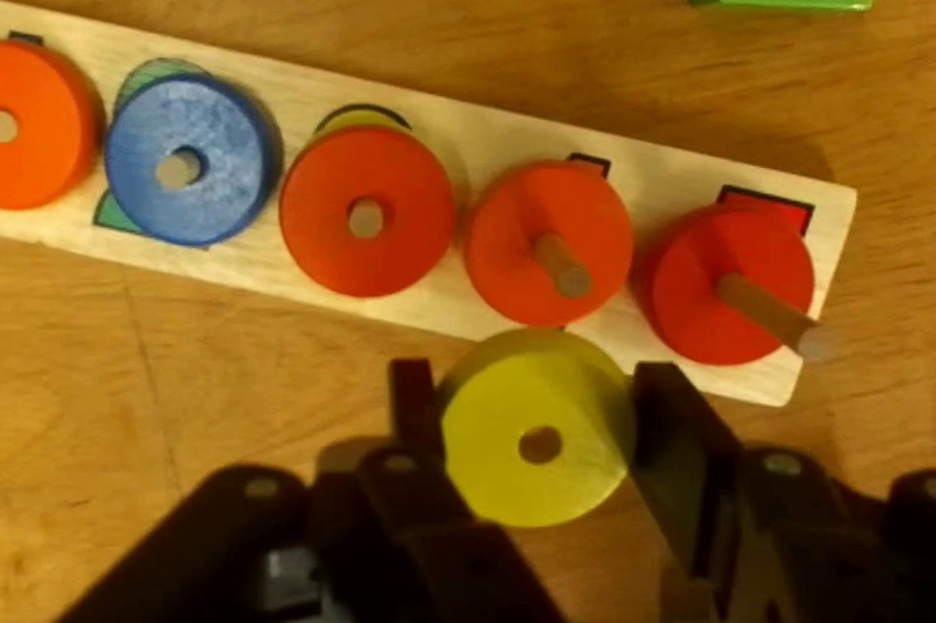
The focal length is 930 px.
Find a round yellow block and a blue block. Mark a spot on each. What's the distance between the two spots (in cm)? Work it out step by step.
Round yellow block: pixel (498, 470), depth: about 15.8 cm
Blue block: pixel (163, 206), depth: about 21.3 cm
Gap in the image plane: about 8.6 cm
Depth gap = 21.3 - 15.8 = 5.5 cm
Straight-line distance = sqrt(gap in the image plane^2 + depth gap^2) = sqrt(8.6^2 + 5.5^2) = 10.2 cm
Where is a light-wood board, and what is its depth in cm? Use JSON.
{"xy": [428, 307], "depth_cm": 21.8}
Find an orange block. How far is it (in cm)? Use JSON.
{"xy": [12, 162], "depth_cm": 21.0}
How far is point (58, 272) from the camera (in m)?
0.234
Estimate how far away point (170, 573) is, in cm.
10.1
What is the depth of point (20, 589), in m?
0.255
